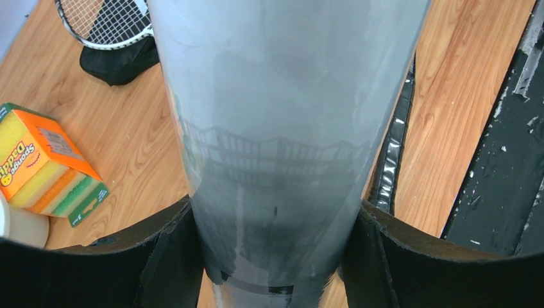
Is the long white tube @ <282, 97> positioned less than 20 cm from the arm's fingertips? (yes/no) yes
